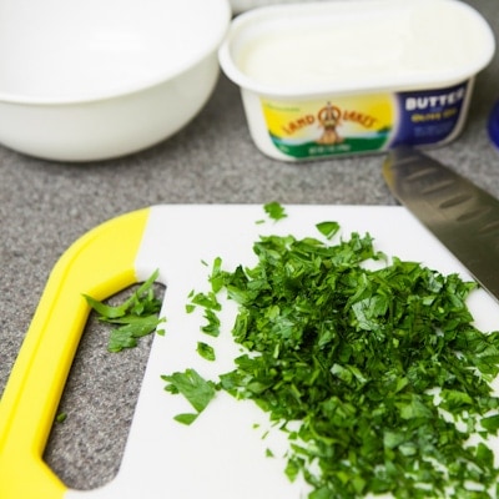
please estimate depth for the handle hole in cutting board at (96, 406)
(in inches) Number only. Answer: 16.9
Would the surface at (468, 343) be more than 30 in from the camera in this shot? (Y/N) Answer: N
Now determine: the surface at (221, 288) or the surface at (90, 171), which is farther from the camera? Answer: surface at (90, 171)
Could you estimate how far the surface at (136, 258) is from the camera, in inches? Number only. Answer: 18.3
